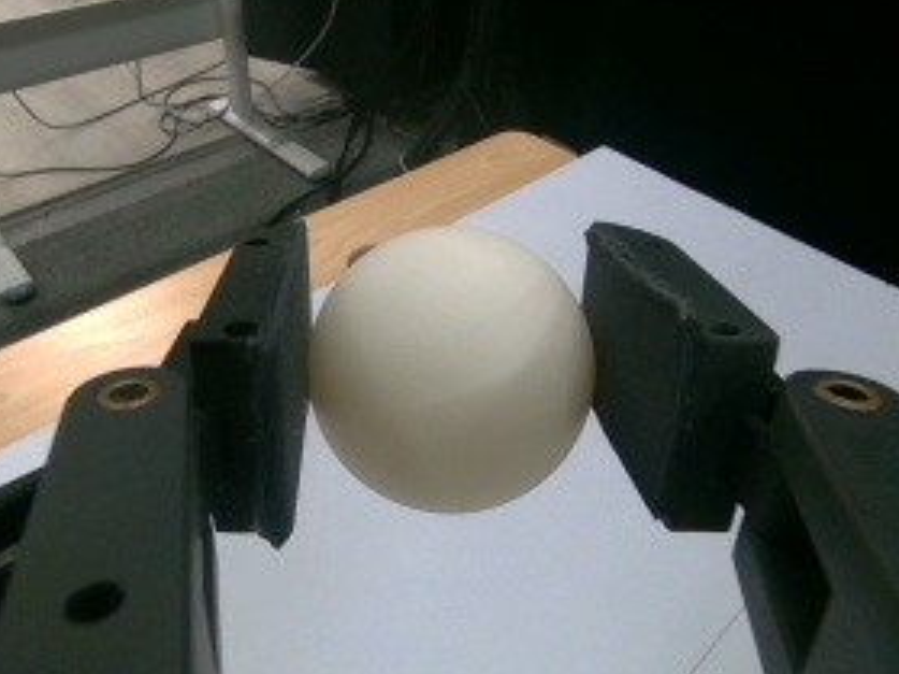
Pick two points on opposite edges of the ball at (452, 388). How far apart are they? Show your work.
Actual size: about 4.5 cm
Opposite edges: (452, 227), (452, 511)
Size in the image = 511 - 227 = 284 px
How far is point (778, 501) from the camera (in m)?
0.08
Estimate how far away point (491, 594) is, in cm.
31.5
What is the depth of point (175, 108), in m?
2.18
